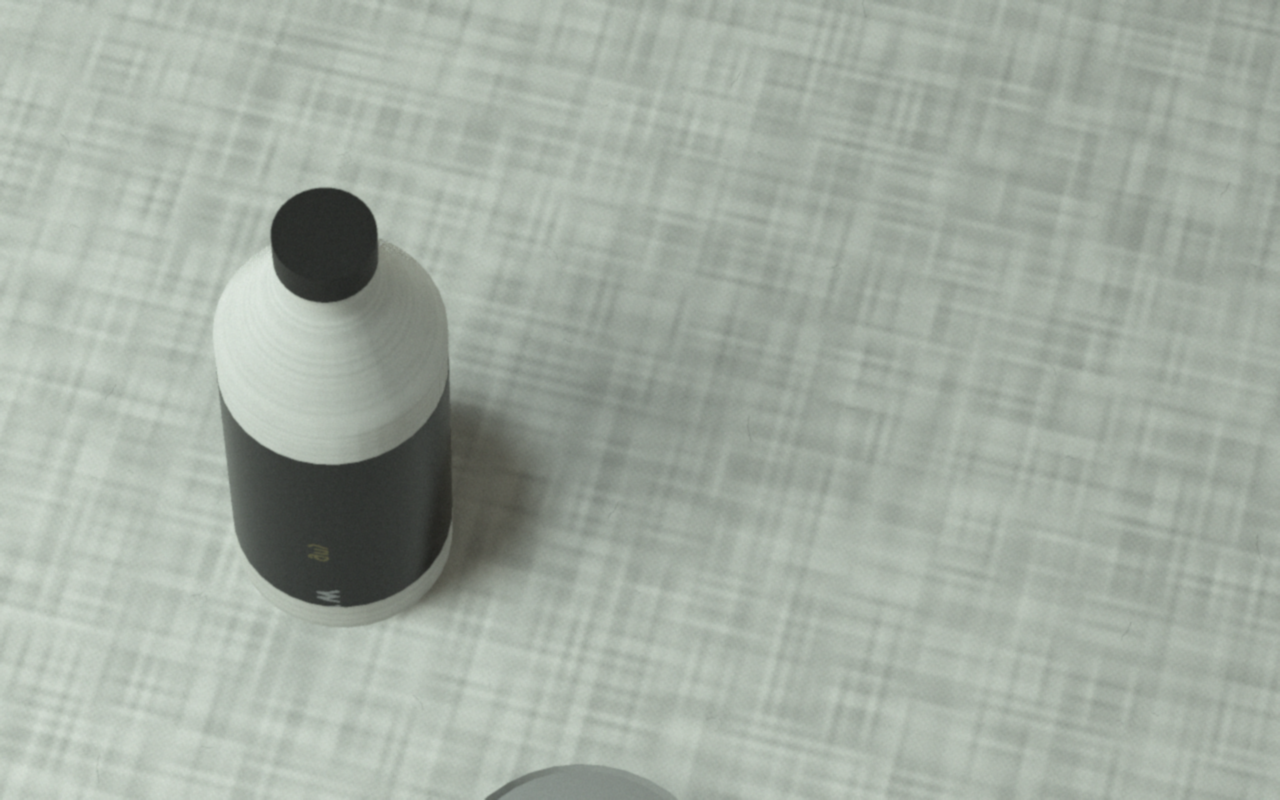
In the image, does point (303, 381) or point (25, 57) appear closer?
point (303, 381)

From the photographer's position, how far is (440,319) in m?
1.374

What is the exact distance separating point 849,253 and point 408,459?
213 millimetres

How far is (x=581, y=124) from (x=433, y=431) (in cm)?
19.9

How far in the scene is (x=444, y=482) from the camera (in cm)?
143.7

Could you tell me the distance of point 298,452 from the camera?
1.371 m

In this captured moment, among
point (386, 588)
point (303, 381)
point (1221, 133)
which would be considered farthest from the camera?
point (1221, 133)

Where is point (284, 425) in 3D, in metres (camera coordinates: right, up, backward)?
(-0.102, -0.007, -1.360)

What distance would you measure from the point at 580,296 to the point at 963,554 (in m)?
0.152

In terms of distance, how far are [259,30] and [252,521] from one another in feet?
0.701

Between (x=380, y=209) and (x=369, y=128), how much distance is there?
31 millimetres

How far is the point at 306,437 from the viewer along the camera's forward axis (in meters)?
1.362

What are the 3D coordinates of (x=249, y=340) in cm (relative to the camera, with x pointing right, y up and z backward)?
(-11.2, 1.7, -135.6)

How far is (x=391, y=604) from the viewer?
4.816ft

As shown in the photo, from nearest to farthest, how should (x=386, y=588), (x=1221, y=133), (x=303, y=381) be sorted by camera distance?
(x=303, y=381), (x=386, y=588), (x=1221, y=133)

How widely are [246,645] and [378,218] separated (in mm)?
158

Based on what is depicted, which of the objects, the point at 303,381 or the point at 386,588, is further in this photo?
the point at 386,588

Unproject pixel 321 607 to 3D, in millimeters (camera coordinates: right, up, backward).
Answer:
(-98, -64, -1462)

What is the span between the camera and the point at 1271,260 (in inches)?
60.79

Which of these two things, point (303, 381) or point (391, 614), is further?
point (391, 614)

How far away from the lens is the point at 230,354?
4.474 ft

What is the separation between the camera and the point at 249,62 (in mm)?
1570

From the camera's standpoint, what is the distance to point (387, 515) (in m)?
1.414
